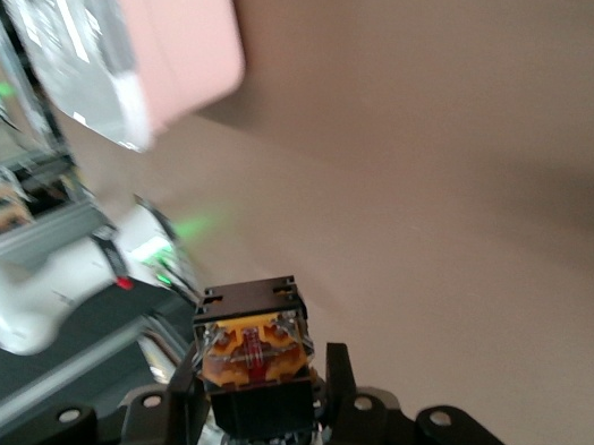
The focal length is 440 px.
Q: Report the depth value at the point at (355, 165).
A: 17.1 in
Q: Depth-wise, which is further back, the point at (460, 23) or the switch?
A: The point at (460, 23)
